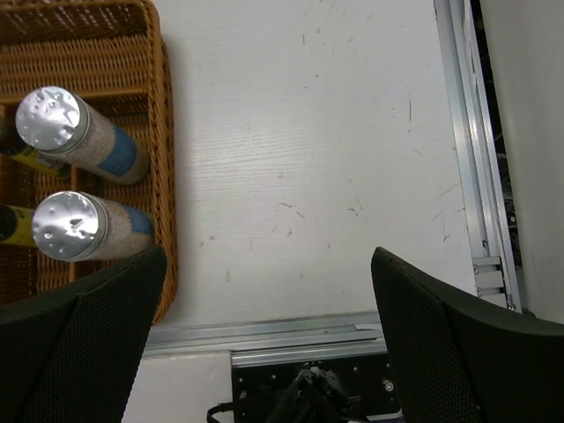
[INFO] the metal rail at (466, 132) lateral offset from jaws: Right: 26.1 centimetres
[INFO] range to the metal rail at (466, 132): 47.7 centimetres
